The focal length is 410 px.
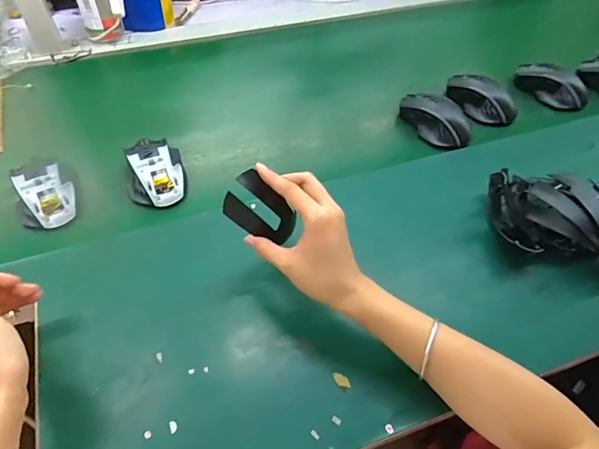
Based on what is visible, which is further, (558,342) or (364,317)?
(558,342)

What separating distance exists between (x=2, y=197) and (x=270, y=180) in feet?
1.31

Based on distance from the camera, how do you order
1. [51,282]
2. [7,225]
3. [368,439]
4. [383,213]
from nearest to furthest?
[368,439] < [51,282] < [7,225] < [383,213]

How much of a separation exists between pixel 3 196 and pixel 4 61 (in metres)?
0.27

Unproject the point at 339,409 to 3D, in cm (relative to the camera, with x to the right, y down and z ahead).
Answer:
(3.7, 17.1, 38.5)

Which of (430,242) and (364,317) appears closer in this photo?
(364,317)

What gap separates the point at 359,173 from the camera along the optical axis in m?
0.71

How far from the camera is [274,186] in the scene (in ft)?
1.25

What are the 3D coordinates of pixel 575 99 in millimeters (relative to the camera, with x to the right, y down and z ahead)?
(440, -200, 678)

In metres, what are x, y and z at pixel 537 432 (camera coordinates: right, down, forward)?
(0.194, 0.170, 0.346)

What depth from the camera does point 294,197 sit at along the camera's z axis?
0.37m

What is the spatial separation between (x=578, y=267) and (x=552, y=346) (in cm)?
10.2

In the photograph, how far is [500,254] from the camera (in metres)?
0.53

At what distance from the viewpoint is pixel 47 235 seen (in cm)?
48.9

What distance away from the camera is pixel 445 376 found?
1.209 feet

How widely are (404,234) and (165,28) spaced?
57.3 centimetres

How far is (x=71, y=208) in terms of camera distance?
49.6 centimetres

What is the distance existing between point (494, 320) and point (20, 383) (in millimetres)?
523

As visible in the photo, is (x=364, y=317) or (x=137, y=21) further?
(x=137, y=21)

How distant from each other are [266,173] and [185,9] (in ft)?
1.91

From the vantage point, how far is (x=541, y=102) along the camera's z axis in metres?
0.71

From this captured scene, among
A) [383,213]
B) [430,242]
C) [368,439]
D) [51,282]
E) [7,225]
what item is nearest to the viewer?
[368,439]

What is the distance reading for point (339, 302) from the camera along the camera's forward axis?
1.222 ft
